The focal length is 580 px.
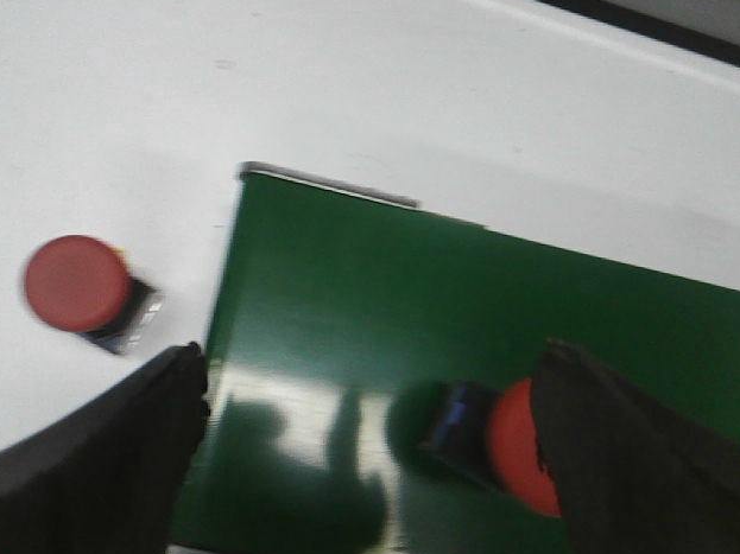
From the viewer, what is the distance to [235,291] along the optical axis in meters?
0.240

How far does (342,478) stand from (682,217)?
0.275 m

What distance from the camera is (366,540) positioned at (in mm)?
225

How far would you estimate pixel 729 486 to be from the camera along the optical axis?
6.7cm

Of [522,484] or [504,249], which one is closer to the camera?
[522,484]

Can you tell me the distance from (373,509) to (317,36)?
0.882ft

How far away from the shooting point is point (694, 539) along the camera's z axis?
0.233 ft

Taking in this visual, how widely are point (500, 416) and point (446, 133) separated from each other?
0.199m

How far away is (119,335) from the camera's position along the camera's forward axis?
0.268m

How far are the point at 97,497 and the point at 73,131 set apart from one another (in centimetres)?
28.5

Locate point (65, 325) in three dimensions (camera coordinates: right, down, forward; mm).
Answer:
(-113, 18, 220)

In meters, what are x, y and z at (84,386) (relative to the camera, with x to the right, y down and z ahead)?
(-0.137, 0.052, 0.286)

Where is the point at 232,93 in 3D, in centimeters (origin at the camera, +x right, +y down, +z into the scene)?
(-8.0, -10.6, 33.4)

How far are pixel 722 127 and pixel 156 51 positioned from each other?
14.50 inches

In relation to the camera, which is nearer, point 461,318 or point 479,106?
point 461,318

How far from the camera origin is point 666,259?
35.8cm

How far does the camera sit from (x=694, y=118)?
390 mm

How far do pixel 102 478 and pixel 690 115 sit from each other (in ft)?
1.384

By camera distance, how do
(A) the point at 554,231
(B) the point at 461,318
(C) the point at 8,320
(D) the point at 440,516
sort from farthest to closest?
(A) the point at 554,231 > (C) the point at 8,320 > (B) the point at 461,318 > (D) the point at 440,516

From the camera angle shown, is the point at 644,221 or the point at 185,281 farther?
the point at 644,221

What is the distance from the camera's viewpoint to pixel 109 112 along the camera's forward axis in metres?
0.318

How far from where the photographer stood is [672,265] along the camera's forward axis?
1.173 ft

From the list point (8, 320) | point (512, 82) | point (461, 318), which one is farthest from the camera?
point (512, 82)
